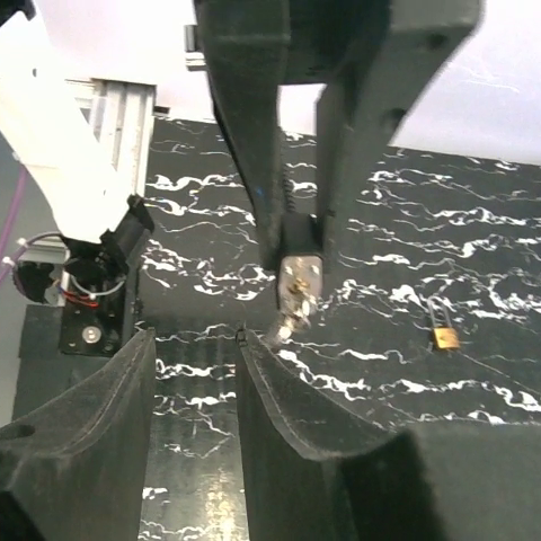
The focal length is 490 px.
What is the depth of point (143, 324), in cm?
58.0
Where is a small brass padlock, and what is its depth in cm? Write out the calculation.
Position in the image: (443, 333)
Edges: (433, 297), (448, 349)
Span in pixels = √((448 − 433)² + (349 − 297)²) = 54 px
Real span ≈ 7.4 cm
Depth = focal length × real span ÷ span in pixels = 490 × 7.4 ÷ 54 = 67.1 cm
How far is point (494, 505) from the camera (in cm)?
3.1
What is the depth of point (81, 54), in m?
0.693
